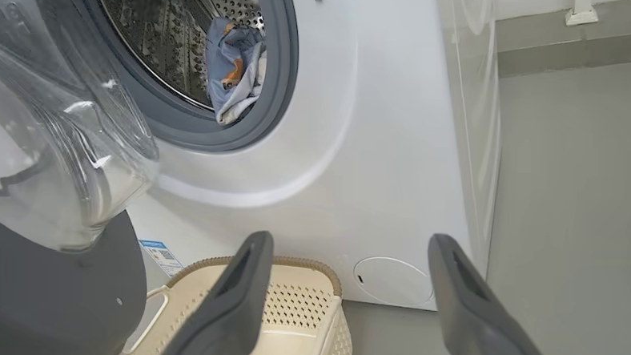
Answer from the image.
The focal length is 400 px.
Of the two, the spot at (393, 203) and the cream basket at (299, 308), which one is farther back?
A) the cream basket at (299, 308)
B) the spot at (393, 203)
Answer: A)
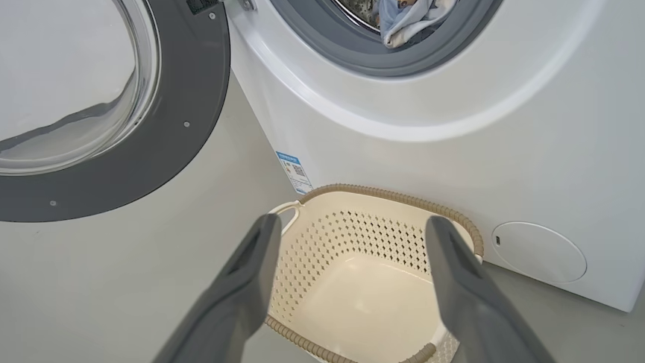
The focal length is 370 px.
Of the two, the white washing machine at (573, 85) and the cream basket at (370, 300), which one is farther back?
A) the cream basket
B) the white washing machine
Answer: A)
